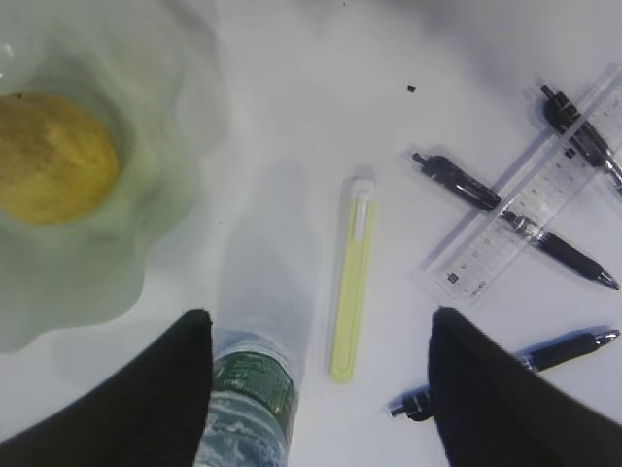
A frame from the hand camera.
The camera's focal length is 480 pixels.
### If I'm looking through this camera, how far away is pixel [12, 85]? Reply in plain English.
It's about 30 cm away.

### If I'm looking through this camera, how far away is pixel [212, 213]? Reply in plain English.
It's about 31 cm away.

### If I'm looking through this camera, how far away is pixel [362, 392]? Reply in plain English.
It's about 31 cm away.

